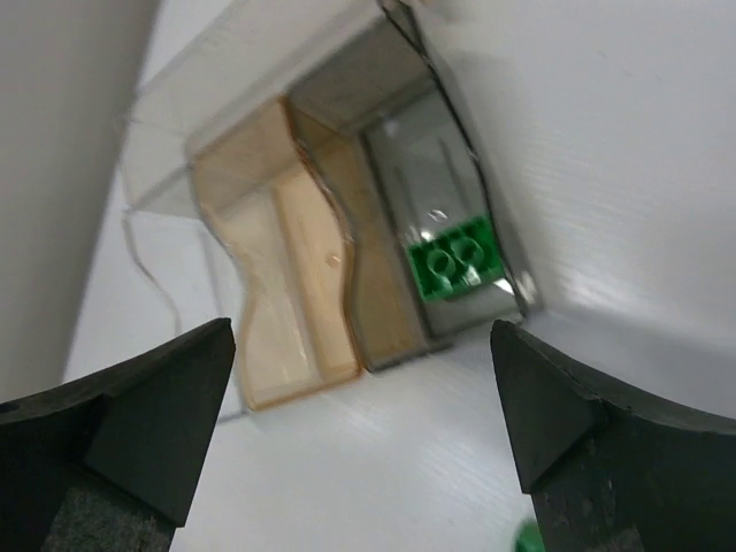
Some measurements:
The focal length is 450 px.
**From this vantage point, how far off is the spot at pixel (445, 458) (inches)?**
10.0 inches

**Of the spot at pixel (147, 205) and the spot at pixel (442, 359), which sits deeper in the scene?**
the spot at pixel (147, 205)

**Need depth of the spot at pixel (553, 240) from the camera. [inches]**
9.1 inches

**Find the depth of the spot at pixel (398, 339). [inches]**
9.4 inches

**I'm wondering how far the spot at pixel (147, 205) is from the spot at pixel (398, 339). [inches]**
7.9 inches

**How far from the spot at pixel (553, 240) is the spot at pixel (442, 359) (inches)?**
3.5 inches

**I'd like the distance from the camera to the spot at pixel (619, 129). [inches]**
8.6 inches

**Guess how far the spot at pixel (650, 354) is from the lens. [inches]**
8.2 inches

